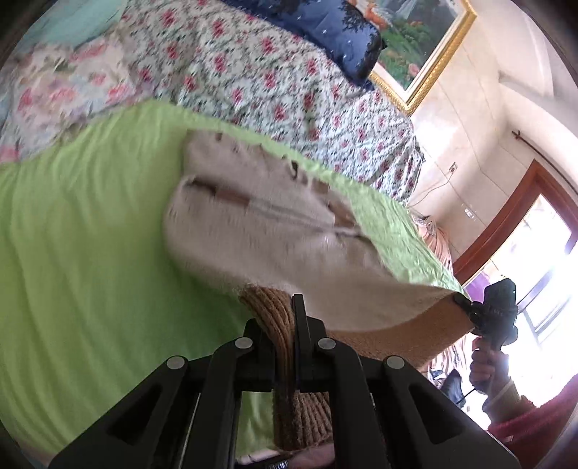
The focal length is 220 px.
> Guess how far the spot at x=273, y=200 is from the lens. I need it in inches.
about 17.6 inches
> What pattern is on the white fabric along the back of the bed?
red flowers with dark leaves
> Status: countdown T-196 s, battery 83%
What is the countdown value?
T-196 s
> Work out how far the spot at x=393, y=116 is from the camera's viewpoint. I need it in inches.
about 30.9 inches
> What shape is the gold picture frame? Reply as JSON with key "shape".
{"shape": "rectangular"}
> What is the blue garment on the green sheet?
The garment on the green sheet is beige, not blue.
